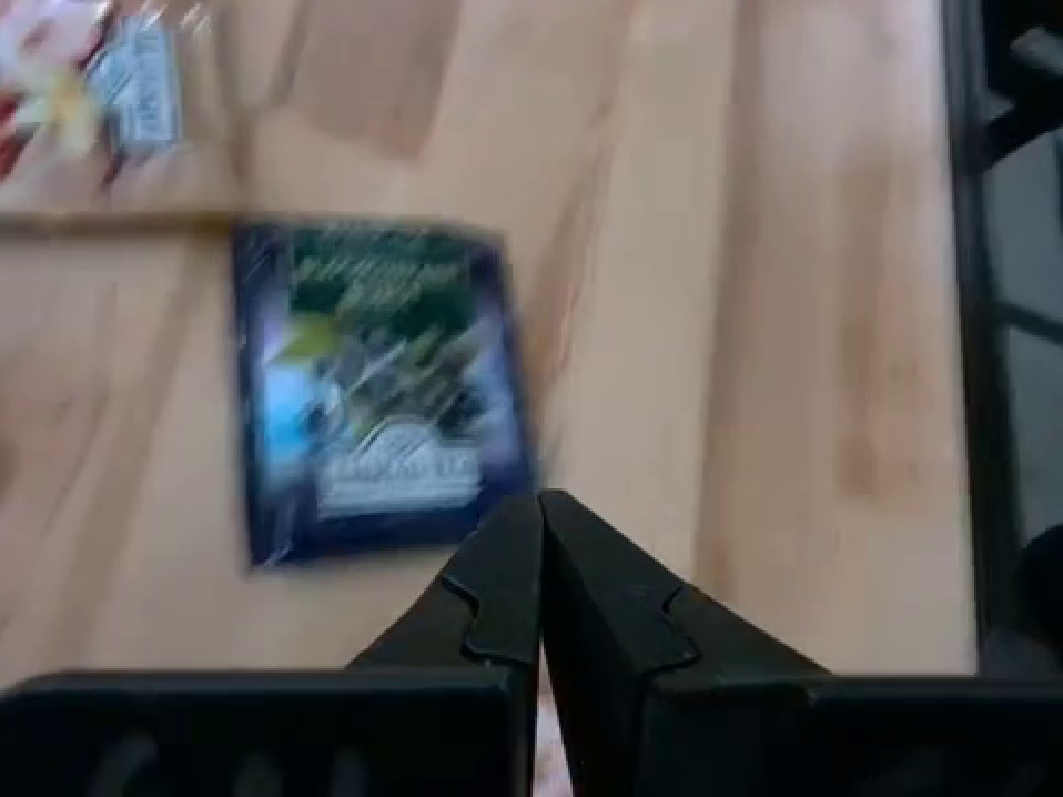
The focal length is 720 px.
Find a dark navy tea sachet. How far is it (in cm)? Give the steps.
Pixel: (380, 389)
Edges: (376, 223), (393, 545)
Size in pixels = sqrt((393 - 376)**2 + (545 - 223)**2) = 322 px
True size ~ 7.1 cm
Depth = focal length * true size / size in pixels = 720 * 7.1 / 322 = 15.9 cm
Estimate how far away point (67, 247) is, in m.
0.142
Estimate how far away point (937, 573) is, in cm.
19.5
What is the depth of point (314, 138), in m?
0.167
